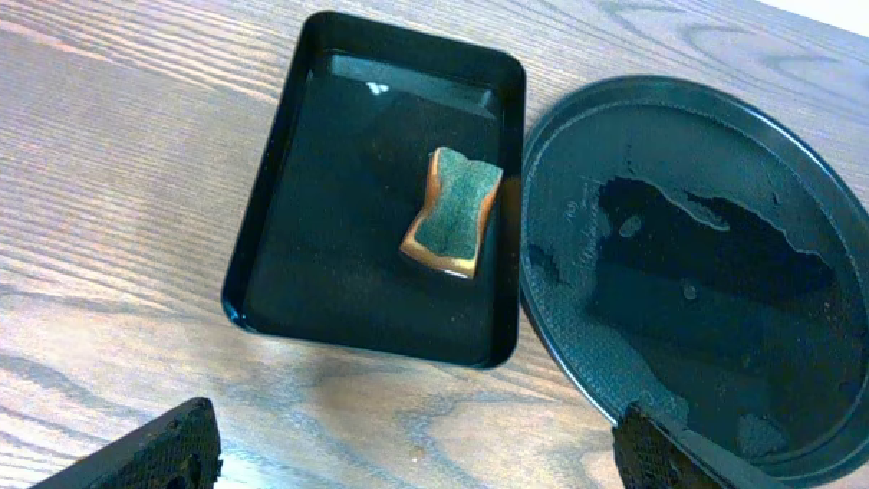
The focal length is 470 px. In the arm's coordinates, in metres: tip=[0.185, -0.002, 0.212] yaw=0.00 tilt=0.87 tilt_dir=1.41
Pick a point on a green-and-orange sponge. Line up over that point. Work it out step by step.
Green-and-orange sponge: at (456, 213)
Going straight down, the gripper lands at: (349, 446)
Offset right in the image ≈ 0.062 m
Offset up in the image ≈ 0.155 m
Image right, in the arm's axes = (cos(yaw), sin(yaw)) = (cos(0.00), sin(0.00)) = (1.000, 0.000)
Image up, in the arm's axes = (-sin(yaw), cos(yaw)) = (0.000, 1.000)
Move = offset right * image right + offset up * image up = 0.062 * (1.000, 0.000) + 0.155 * (0.000, 1.000) = (0.062, 0.155) m
Goal = tip + move = (0.185, -0.002) + (0.062, 0.155) = (0.247, 0.153) m
Distance to move = sqrt(0.062^2 + 0.155^2) = 0.167 m
Lined up before the move (within 0.02 m)? 0.167 >= 0.02, so no
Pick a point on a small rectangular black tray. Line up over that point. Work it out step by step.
Small rectangular black tray: at (331, 216)
Going straight down, the gripper lands at: (349, 446)
Offset right in the image ≈ -0.025 m
Offset up in the image ≈ 0.159 m
Image right, in the arm's axes = (cos(yaw), sin(yaw)) = (cos(0.00), sin(0.00)) = (1.000, 0.000)
Image up, in the arm's axes = (-sin(yaw), cos(yaw)) = (0.000, 1.000)
Move = offset right * image right + offset up * image up = -0.025 * (1.000, 0.000) + 0.159 * (0.000, 1.000) = (-0.025, 0.159) m
Goal = tip + move = (0.185, -0.002) + (-0.025, 0.159) = (0.160, 0.157) m
Distance to move = sqrt((-0.025)^2 + 0.159^2) = 0.161 m
Lined up before the move (within 0.02 m)? 0.161 >= 0.02, so no
